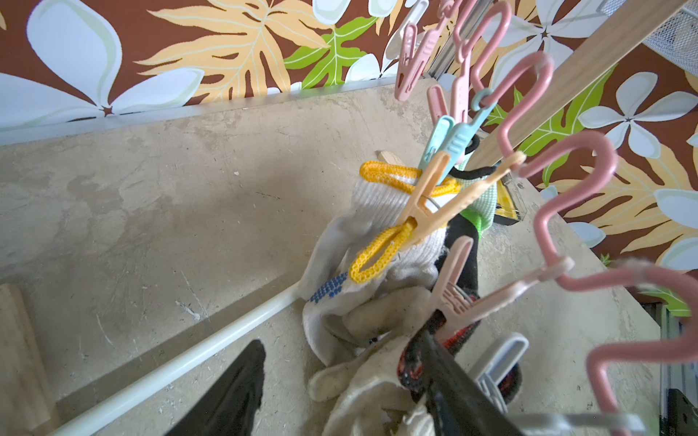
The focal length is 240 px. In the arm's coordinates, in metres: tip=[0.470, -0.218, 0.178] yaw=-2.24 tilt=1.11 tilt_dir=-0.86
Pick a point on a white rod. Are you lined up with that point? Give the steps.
White rod: pixel (170, 365)
Where the gripper would land if it went straight down: (284, 376)
Error right in the picture ~ -0.091 m
Error up in the picture ~ 0.005 m
Picture right, in the arm's axes = (cos(yaw), sin(yaw)) = (cos(-2.24), sin(-2.24)) = (-0.620, -0.784)
Picture up, in the arm's axes = (-sin(yaw), cos(yaw)) = (0.784, -0.620)
Move = error right * picture right + error up * picture up = -0.091 * (-0.620, -0.784) + 0.005 * (0.784, -0.620) = (0.060, 0.068) m
Goal = tip + move = (0.470, -0.218) + (0.060, 0.068) = (0.530, -0.150) m
Length of the move = sqrt(0.060**2 + 0.068**2) = 0.091 m
Lined up (within 0.02 m)? 0.091 >= 0.02, so no
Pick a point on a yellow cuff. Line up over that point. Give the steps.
Yellow cuff: pixel (380, 172)
Where the gripper would land if it went straight down: (284, 376)
Error right in the picture ~ 0.024 m
Error up in the picture ~ 0.098 m
Picture right, in the arm's axes = (cos(yaw), sin(yaw)) = (cos(-2.24), sin(-2.24)) = (-0.620, -0.784)
Picture up, in the arm's axes = (-sin(yaw), cos(yaw)) = (0.784, -0.620)
Move = error right * picture right + error up * picture up = 0.024 * (-0.620, -0.784) + 0.098 * (0.784, -0.620) = (0.062, -0.080) m
Goal = tip + move = (0.470, -0.218) + (0.062, -0.080) = (0.532, -0.298) m
Length of the move = sqrt(0.062**2 + (-0.080)**2) = 0.101 m
Lined up already (within 0.02 m)? 0.101 >= 0.02, so no
